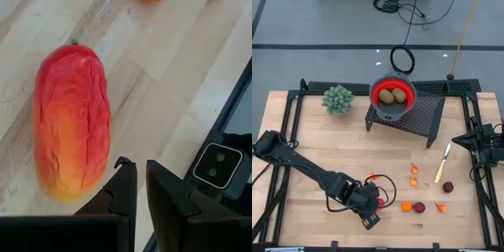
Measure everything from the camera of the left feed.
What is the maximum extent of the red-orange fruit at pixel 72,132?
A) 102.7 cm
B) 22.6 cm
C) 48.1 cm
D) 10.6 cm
D) 10.6 cm

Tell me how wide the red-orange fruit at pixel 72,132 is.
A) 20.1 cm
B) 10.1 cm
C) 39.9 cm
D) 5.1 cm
D) 5.1 cm

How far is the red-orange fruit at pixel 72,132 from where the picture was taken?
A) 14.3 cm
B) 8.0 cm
A) 14.3 cm

